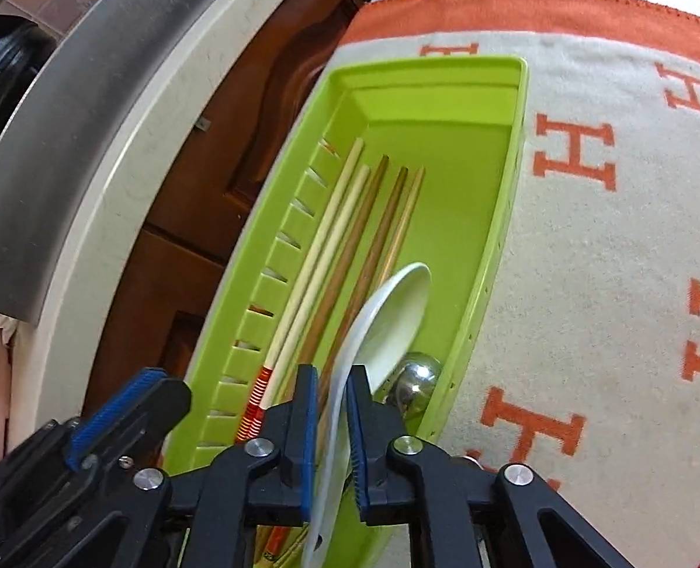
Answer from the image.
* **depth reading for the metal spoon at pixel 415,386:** 6 inches
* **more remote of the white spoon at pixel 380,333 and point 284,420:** the white spoon at pixel 380,333
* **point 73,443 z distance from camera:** 4 inches
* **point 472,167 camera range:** 7 inches
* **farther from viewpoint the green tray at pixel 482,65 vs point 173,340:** point 173,340
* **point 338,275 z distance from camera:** 8 inches
